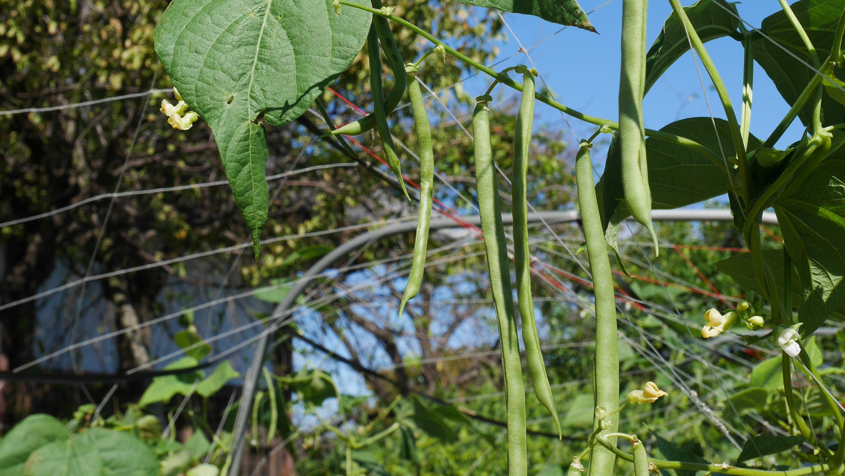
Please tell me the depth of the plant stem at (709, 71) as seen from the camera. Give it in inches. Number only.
15.8
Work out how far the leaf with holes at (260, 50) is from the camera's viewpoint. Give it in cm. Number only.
37.5
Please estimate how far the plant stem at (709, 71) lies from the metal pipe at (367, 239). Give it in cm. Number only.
87.4
